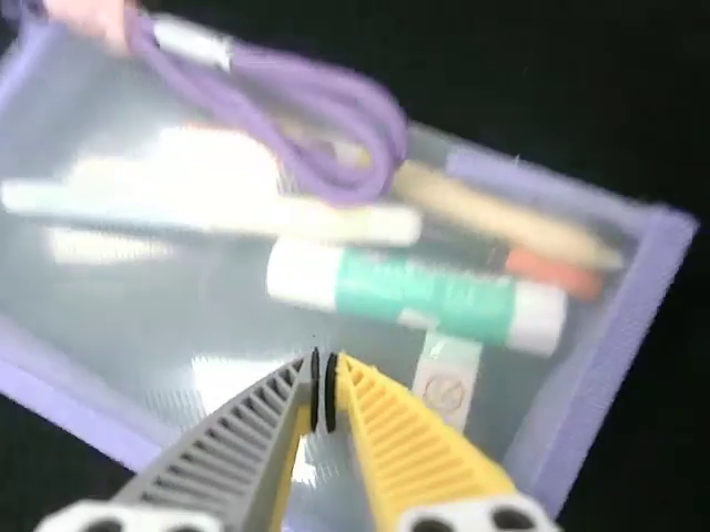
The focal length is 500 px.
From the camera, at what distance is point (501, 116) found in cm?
17.0

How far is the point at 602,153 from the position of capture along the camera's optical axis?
0.533 feet

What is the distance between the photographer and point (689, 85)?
16.4cm

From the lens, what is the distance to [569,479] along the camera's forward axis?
0.144 metres

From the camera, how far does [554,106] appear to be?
0.168m

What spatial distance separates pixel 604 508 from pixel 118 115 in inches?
8.52

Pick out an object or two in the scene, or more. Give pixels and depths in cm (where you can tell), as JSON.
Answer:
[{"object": "purple cord", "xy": [377, 116]}, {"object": "pouch", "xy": [621, 333], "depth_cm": 14.8}, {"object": "tan pencil", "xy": [499, 216], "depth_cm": 16.6}, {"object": "glue stick", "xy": [416, 290], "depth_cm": 16.5}]

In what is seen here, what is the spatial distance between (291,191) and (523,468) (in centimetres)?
11.6

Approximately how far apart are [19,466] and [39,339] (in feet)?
0.146

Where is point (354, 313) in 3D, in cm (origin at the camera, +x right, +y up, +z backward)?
(0.4, -1.7, -16.9)

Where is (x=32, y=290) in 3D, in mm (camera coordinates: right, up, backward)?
(-117, -11, -191)

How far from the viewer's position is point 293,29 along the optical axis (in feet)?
0.625

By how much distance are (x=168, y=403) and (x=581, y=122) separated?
0.549ft

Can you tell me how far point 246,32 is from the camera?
194mm

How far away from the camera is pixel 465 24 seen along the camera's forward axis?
17.9 centimetres
